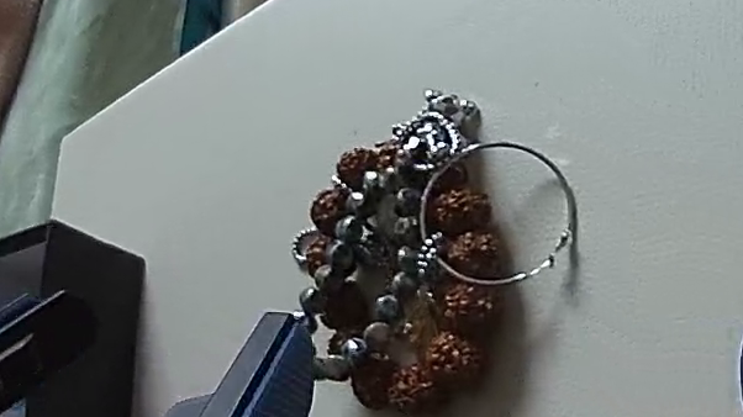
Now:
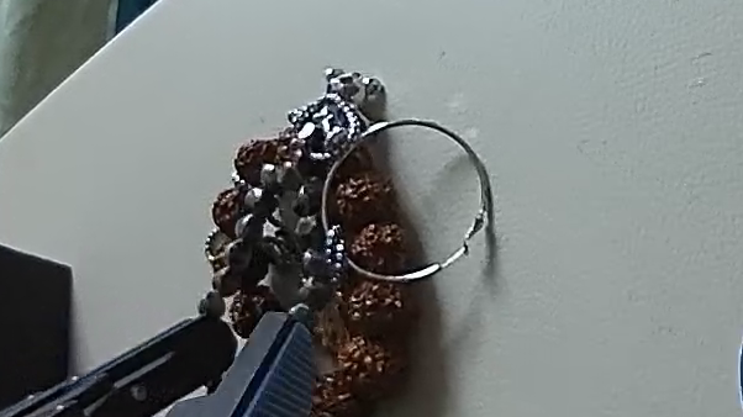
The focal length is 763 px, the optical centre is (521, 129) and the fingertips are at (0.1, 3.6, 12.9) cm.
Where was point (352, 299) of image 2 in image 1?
[447, 298]
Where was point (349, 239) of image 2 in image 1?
[446, 245]
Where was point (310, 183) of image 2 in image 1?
[407, 189]
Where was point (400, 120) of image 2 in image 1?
[495, 142]
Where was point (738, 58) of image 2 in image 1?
out of view
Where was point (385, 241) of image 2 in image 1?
[481, 248]
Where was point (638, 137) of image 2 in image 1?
[715, 169]
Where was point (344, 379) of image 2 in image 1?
[430, 368]
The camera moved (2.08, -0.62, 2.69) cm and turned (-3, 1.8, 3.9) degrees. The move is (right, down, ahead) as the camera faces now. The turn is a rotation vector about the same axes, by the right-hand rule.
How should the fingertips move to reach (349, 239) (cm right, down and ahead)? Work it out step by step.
In image 1: (446, 245)
Lens distortion: small
With the camera's turn undone = (446, 245) rotated by (3, -1.8, -3.9) degrees = (429, 210)
Parallax in x = 429 - 349 = 80 px
Pixels from centre = 429 - 521 = -92 px
Depth = (focal length * move right - pixels from centre * move ahead) / parallax = (763 * 2.08 - (-92) * 2.69) / 80 = (1587.04 - (-247.48)) / 80 = 1834.52 / 80 = 22.9 cm
Right of the camera = (x - centre x) * depth / focal length = (349 - 521) * 22.9 / 763 = -5.2 cm
Down from the camera = (y - centre y) * depth / focal length = (239 - 129) * 22.9 / 763 = 3.3 cm
Offset = (right, down, depth) - fingertips = (-5.2, 3.3, 22.9) - (0.1, 3.6, 12.9) = (-5.3, -0.3, 10.0) cm
Between the fingers? no
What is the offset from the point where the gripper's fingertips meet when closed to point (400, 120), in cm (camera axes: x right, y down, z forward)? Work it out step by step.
In image 1: (495, 142)
Lens distortion: small
With the camera's turn undone = (495, 142) rotated by (3, -1.8, -3.9) degrees = (471, 105)
Parallax in x = 471 - 400 = 71 px
Pixels from centre = 471 - 521 = -50 px
Depth = (focal length * move right - pixels from centre * move ahead) / parallax = (763 * 2.08 - (-50) * 2.69) / 71 = (1587.04 - (-134.5)) / 71 = 1721.54 / 71 = 24.2 cm
Right of the camera = (x - centre x) * depth / focal length = (400 - 521) * 24.2 / 763 = -3.8 cm
Down from the camera = (y - centre y) * depth / focal length = (120 - 129) * 24.2 / 763 = -0.3 cm
Offset = (right, down, depth) - fingertips = (-3.8, -0.3, 24.2) - (0.1, 3.6, 12.9) = (-3.9, -3.9, 11.3) cm
Between the fingers? no
